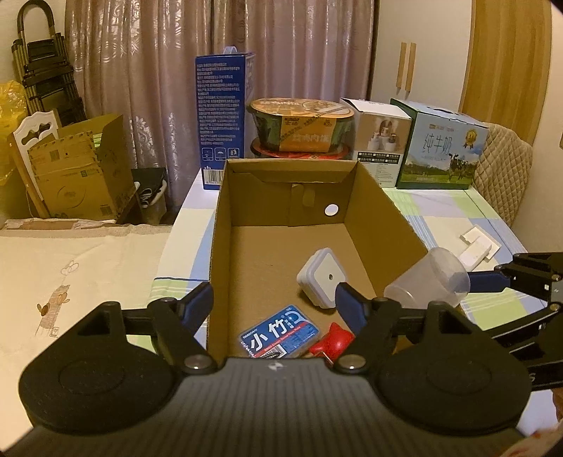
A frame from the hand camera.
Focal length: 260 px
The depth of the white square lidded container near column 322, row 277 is 32 centimetres.
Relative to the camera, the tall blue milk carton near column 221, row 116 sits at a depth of 45 centimetres.
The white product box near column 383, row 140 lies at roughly 52 centimetres from the camera.
